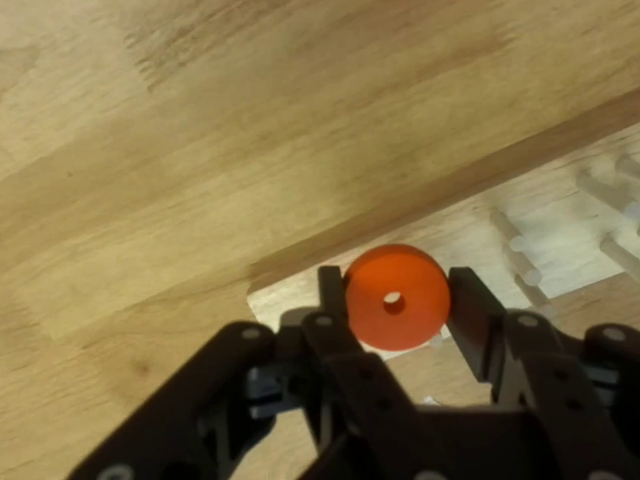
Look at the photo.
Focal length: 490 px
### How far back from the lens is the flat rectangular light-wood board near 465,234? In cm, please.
19.6 cm

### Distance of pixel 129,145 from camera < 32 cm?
yes

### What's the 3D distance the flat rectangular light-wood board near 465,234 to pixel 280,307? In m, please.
0.083 m

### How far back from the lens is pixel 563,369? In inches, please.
3.9 in

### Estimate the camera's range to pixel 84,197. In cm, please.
21.3 cm

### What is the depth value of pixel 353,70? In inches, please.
7.4 in

